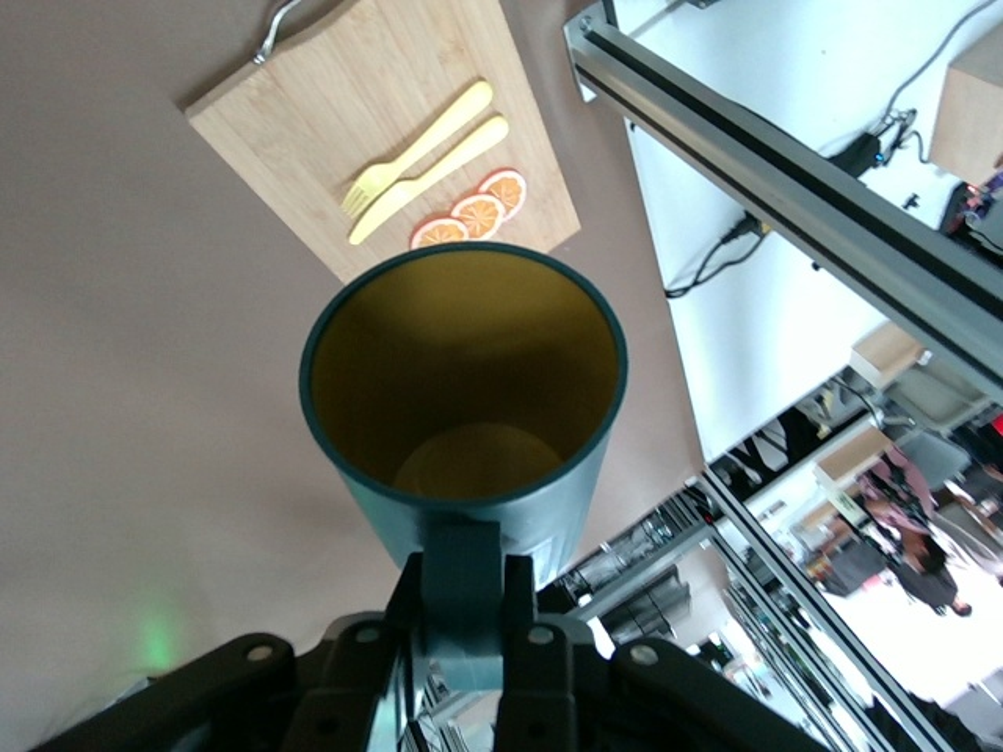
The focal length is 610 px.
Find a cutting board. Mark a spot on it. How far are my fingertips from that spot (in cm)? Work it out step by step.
Where the fingertips would meet: pixel (468, 612), depth ≈ 16.4 cm
Cutting board: pixel (350, 90), depth ≈ 45.3 cm
Forward = object depth − fingertip depth = 45.3 − 16.4 = 28.9 cm
Right of the fingertips ≈ -10.7 cm
Down from the fingertips ≈ -28.2 cm
Total distance = √(forward² + right² + down²) = √(28.9² + (-10.7)² + (-28.2)²) = 41.8 cm
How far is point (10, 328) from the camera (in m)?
0.47
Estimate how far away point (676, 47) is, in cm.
59.9
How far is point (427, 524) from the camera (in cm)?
13.1
